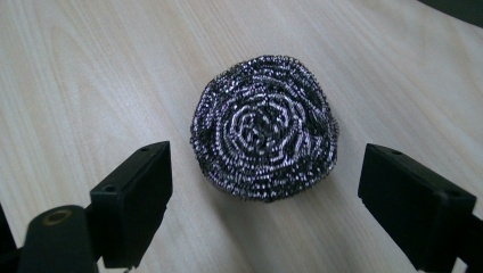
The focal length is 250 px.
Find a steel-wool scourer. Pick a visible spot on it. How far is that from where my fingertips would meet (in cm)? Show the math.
Where the fingertips would meet: pixel (260, 150), depth ≈ 11.2 cm
Steel-wool scourer: pixel (262, 126), depth ≈ 9.1 cm
Ahead = object depth − fingertip depth = 9.1 − 11.2 = -2.1 cm
Right of the fingertips ≈ -0.1 cm
Down from the fingertips ≈ -1.0 cm
Distance = √(ahead² + right² + down²) = √((-2.1)² + (-0.1)² + (-1.0)²) = 2.3 cm
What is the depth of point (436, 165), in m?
0.120
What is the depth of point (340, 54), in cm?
13.3
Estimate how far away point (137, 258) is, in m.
0.070
